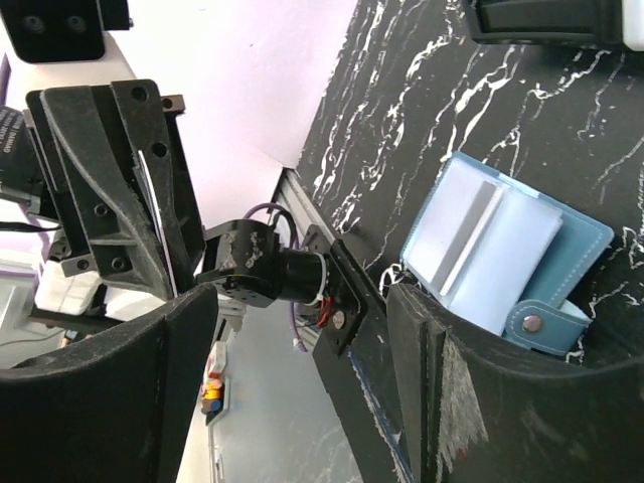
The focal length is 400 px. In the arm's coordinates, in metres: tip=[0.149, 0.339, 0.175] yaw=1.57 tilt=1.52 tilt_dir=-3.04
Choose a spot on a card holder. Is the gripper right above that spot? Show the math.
Card holder: at (513, 249)
Where the gripper would land: (538, 340)
Gap right in the picture ≈ -0.003 m
Gap up in the picture ≈ 0.059 m
Picture right, in the arm's axes = (cos(yaw), sin(yaw)) = (cos(1.57), sin(1.57)) = (0.001, 1.000)
Picture up, in the arm's axes = (-sin(yaw), cos(yaw)) = (-1.000, 0.001)
Move = gap right × picture right + gap up × picture up = -0.003 × (0.001, 1.000) + 0.059 × (-1.000, 0.001) = (-0.059, -0.003) m
New position = tip + move = (0.149, 0.339) + (-0.059, -0.003) = (0.090, 0.336) m
Distance to move = √((-0.059)² + (-0.003)²) = 0.059 m
Lined up (within 0.02 m)? 0.059 ≥ 0.02, so no
